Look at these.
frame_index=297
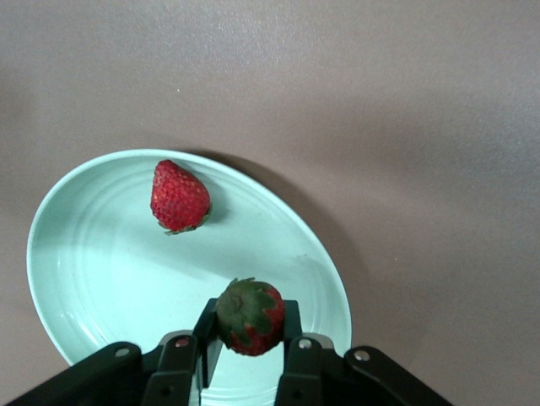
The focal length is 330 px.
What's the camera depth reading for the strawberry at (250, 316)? 0.135 m
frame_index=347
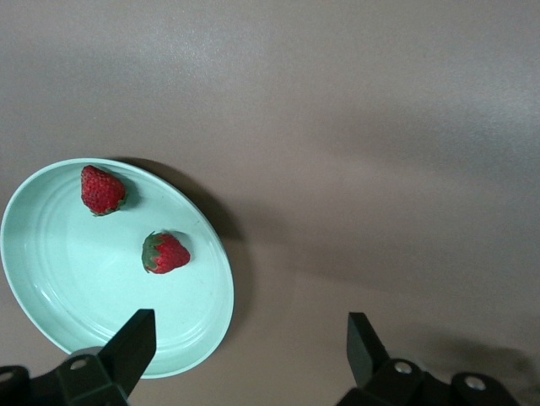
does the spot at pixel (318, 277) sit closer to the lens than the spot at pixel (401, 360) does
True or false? False
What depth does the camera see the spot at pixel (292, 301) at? 0.274 m
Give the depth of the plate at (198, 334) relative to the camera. 0.284 m
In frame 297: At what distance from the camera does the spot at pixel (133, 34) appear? 0.167 m
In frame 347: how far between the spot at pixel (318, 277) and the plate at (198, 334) 0.117 m
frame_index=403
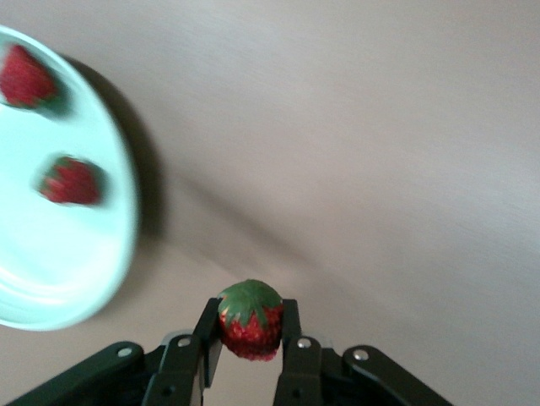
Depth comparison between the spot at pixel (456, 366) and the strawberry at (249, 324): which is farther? The spot at pixel (456, 366)
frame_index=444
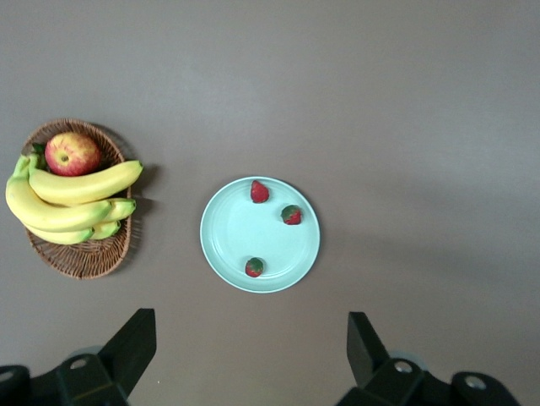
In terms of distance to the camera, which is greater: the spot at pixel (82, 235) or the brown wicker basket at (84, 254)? The brown wicker basket at (84, 254)
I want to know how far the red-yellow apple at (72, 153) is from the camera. 0.501 m
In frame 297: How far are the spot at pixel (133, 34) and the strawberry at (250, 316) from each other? 0.151 m
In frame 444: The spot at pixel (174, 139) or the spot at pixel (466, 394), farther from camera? The spot at pixel (174, 139)
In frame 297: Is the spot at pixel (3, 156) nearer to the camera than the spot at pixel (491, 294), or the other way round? The spot at pixel (491, 294)
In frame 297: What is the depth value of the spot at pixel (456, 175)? 0.159 m
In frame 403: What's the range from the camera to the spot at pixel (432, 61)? 0.170 m
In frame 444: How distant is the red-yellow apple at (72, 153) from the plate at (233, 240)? 0.287 m
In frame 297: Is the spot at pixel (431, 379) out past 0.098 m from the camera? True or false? True
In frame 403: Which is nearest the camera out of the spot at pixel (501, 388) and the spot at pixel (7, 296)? The spot at pixel (501, 388)
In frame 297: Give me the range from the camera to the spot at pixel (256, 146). 0.174 m
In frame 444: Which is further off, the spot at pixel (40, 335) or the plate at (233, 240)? The spot at pixel (40, 335)
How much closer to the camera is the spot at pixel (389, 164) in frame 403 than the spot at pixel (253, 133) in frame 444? 0.350 m
